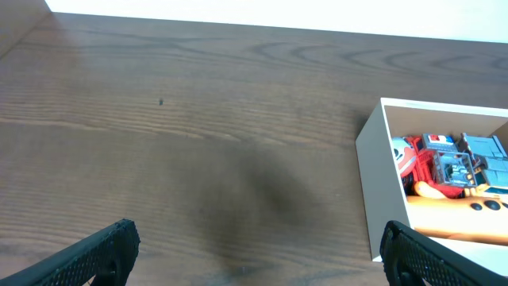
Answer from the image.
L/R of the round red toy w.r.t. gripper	right
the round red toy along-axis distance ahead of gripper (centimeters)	22.1
